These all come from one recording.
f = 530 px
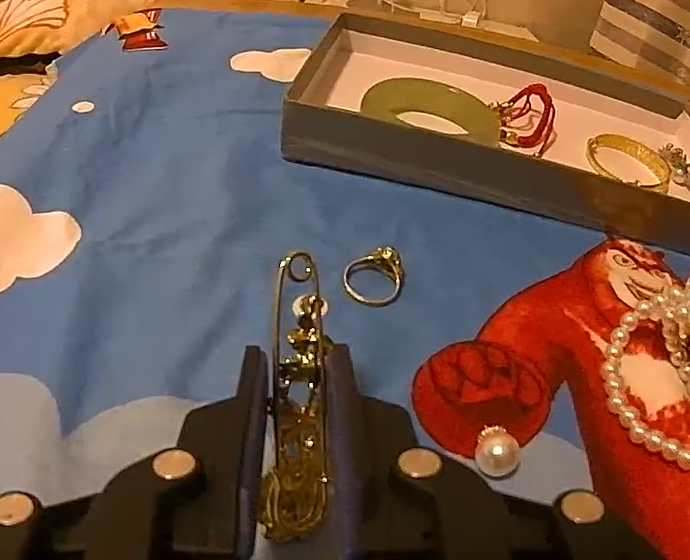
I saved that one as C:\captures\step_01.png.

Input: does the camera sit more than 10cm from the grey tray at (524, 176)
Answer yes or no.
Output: Yes
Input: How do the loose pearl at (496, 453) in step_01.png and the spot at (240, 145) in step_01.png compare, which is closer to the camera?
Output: The loose pearl at (496, 453) in step_01.png
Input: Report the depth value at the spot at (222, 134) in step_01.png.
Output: 26.2cm
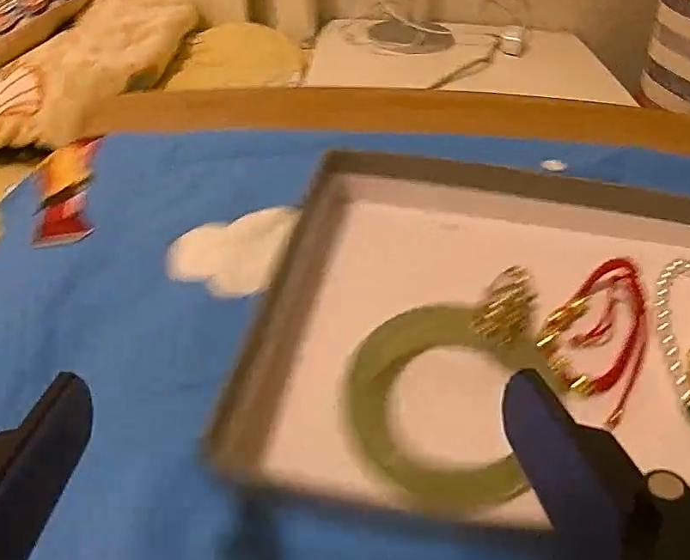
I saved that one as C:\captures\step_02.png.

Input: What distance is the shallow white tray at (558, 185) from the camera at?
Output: 24.6cm
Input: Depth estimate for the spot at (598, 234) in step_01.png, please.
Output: 24.9cm
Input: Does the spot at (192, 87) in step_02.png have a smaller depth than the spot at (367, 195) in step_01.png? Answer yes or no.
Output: No
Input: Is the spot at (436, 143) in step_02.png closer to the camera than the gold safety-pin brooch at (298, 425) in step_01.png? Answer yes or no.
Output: No
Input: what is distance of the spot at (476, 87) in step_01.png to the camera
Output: 35.7cm
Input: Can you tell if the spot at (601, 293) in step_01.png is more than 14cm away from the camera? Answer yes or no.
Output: Yes
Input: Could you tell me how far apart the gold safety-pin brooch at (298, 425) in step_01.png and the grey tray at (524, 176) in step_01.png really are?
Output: 17.1cm
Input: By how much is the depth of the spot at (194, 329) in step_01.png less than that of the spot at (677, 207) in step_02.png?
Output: 6.4cm
